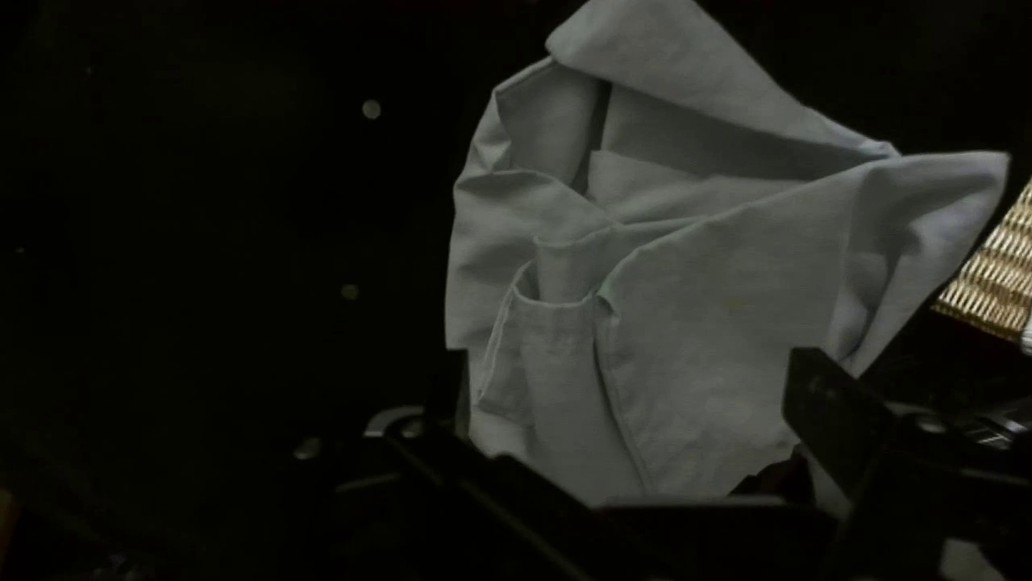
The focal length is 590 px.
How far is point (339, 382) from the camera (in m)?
0.24
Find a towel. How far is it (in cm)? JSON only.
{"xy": [717, 322], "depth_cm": 22.0}
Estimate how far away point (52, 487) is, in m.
0.22
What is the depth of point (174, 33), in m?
0.18
